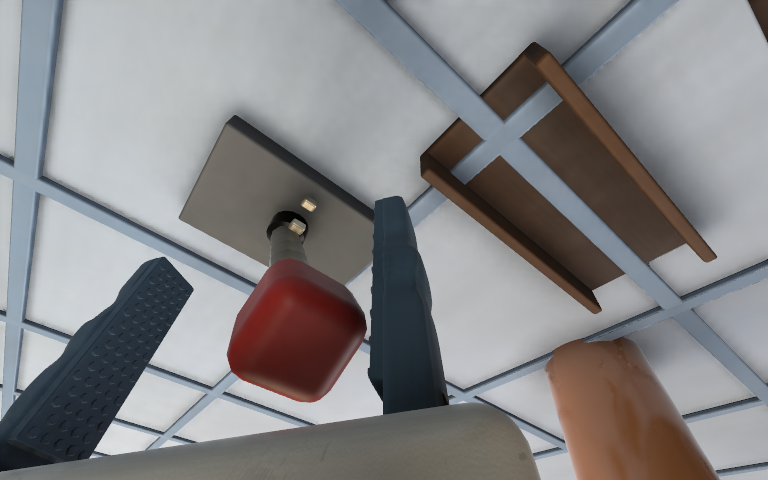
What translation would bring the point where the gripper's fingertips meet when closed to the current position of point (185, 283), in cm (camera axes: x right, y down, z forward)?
(-9.1, 2.7, 1.8)

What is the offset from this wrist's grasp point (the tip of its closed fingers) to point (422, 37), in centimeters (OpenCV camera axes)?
(2.2, -10.2, 4.4)

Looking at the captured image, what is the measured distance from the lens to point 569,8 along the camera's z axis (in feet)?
0.551

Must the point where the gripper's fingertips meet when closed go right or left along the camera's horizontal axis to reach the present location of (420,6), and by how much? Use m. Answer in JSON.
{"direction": "right", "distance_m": 0.020}

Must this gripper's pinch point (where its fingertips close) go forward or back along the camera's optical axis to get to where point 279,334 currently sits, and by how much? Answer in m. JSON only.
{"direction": "back", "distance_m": 0.047}

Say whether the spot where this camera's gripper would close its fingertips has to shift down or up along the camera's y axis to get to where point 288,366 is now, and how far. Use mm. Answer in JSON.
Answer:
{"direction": "down", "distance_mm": 42}

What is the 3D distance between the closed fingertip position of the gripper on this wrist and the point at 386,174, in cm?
10.7

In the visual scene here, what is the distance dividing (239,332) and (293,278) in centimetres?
2.1

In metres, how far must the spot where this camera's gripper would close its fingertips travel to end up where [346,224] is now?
0.116

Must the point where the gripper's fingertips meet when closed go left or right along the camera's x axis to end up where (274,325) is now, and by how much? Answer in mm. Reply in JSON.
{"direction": "left", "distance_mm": 28}

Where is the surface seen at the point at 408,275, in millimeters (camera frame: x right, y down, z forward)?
(7, 10, 92)

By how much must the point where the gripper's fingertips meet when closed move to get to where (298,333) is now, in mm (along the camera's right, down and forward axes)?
(-22, 33, -45)

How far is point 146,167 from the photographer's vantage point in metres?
0.246

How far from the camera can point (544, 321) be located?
330mm

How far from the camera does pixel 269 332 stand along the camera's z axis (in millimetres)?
89

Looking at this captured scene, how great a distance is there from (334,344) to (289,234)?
0.123 m

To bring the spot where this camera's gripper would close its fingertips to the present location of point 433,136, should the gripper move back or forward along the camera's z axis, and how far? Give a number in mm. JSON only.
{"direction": "forward", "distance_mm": 79}

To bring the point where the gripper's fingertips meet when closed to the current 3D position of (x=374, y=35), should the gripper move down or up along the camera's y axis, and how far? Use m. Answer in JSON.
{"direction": "up", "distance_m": 0.101}

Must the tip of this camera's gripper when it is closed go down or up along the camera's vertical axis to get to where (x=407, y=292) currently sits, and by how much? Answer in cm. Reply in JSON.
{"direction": "down", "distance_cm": 2.1}
